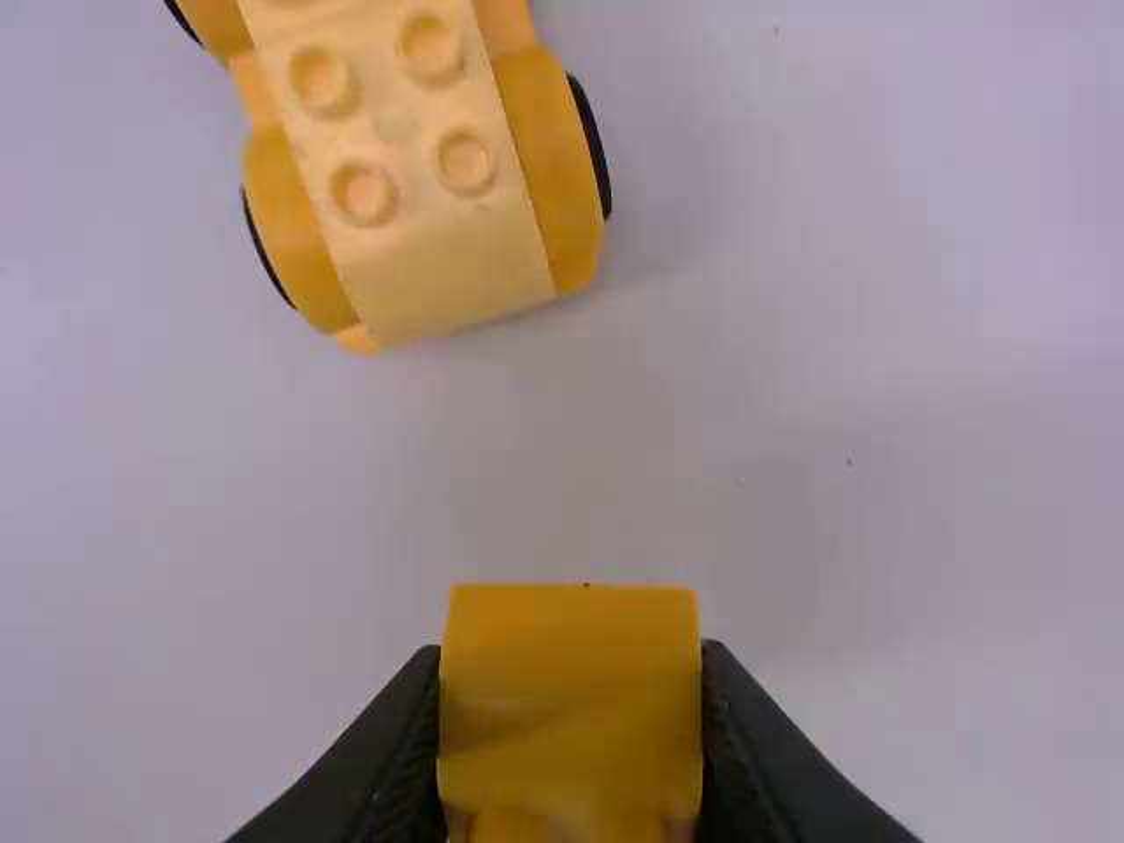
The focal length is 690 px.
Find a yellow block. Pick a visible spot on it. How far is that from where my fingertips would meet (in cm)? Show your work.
Where the fingertips would meet: pixel (569, 682), depth ≈ 9.5 cm
Yellow block: pixel (571, 641), depth ≈ 8.6 cm
Forward = object depth − fingertip depth = 8.6 − 9.5 = -0.9 cm
Right of the fingertips ≈ 0.0 cm
Down from the fingertips ≈ -0.8 cm
Straight-line distance = √(forward² + right² + down²) = √((-0.9)² + 0.0² + (-0.8)²) = 1.2 cm
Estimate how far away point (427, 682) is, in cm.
8.3
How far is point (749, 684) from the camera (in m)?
0.079
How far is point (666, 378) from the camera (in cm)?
15.2
